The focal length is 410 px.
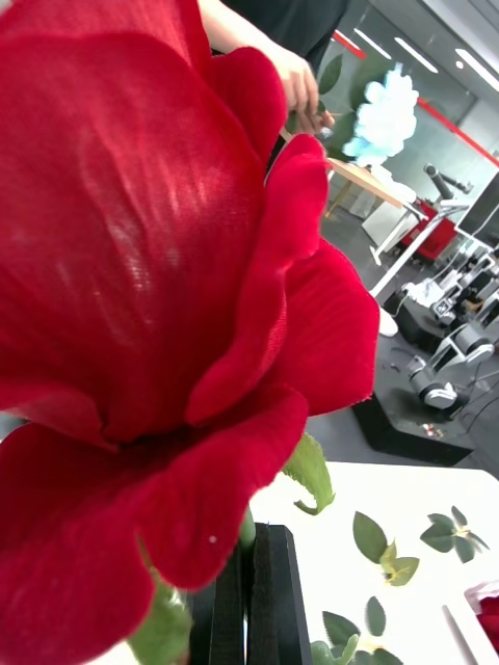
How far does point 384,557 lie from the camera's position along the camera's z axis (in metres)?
0.546

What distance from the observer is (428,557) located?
0.610m

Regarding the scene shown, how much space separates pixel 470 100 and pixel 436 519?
6291mm

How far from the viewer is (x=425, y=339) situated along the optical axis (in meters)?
3.479

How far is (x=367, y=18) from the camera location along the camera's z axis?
16.199ft

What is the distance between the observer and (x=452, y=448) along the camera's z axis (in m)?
2.171

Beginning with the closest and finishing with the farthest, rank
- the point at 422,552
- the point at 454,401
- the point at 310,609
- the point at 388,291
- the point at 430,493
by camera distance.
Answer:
the point at 310,609 → the point at 422,552 → the point at 430,493 → the point at 454,401 → the point at 388,291

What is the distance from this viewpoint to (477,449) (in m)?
2.610

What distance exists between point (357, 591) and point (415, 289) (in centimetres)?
441.8

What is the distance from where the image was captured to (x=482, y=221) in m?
2.809

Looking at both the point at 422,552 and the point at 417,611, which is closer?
the point at 417,611

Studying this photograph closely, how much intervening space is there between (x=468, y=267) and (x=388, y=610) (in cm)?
438.7

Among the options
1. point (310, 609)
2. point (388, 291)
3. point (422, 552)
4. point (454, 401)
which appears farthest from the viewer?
point (388, 291)

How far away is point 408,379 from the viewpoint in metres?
2.484

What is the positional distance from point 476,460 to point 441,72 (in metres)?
5.091

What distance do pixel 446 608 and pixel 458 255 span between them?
185.85 inches

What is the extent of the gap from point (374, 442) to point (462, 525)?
139.0cm

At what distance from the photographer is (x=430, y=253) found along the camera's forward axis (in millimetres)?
6163

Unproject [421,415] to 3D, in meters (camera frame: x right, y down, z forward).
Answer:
(0.960, 0.455, 2.238)

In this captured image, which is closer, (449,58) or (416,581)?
(416,581)

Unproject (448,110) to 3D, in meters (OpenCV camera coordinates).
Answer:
(2.694, -2.981, 5.401)

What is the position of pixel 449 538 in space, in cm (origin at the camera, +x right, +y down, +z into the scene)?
(33.1, 33.8, 66.0)

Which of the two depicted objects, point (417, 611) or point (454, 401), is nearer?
point (417, 611)
